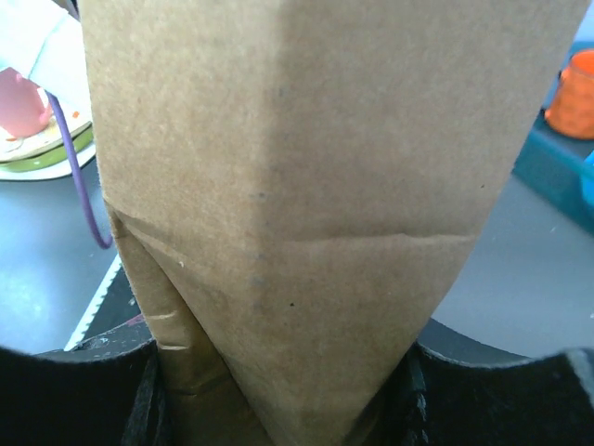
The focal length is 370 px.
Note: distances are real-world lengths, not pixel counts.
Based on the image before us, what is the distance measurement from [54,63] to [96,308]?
244 millimetres

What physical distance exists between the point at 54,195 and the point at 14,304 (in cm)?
17.9

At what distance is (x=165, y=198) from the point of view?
61mm

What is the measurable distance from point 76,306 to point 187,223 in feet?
1.355

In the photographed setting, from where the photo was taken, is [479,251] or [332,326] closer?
[332,326]

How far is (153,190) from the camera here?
62 millimetres

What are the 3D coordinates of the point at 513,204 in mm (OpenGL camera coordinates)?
(259, 25, -432)

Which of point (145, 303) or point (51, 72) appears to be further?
point (51, 72)

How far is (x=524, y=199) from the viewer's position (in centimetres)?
43.6

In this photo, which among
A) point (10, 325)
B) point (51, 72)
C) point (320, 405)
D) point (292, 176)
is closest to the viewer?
point (292, 176)

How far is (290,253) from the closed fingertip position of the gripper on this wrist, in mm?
95

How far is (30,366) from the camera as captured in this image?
0.032 metres

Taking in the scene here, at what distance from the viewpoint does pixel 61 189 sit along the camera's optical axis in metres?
0.529

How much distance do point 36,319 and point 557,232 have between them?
0.579m

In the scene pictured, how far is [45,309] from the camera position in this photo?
39.7cm

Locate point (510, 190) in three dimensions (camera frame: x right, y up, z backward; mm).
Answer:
(265, 44, -447)

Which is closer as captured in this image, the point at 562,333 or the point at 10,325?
the point at 562,333

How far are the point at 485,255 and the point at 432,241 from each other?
14.87 inches

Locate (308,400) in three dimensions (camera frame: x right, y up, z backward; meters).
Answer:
(0.002, -0.034, -0.070)

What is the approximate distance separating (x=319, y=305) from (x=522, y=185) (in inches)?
19.01

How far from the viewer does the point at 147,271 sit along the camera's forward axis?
7.2cm

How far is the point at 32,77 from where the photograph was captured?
0.301 m

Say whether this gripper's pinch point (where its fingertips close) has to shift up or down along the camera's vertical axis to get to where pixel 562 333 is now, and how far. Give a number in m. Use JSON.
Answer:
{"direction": "down", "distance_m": 0.078}

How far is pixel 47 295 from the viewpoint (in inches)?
16.07

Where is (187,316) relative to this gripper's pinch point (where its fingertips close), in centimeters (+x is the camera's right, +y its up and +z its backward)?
(-1.9, 0.1, 7.4)

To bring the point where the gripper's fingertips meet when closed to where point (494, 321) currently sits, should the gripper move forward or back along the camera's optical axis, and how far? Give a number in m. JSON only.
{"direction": "forward", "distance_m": 0.194}

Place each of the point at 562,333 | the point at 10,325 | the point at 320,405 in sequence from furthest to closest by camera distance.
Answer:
the point at 10,325 > the point at 562,333 > the point at 320,405
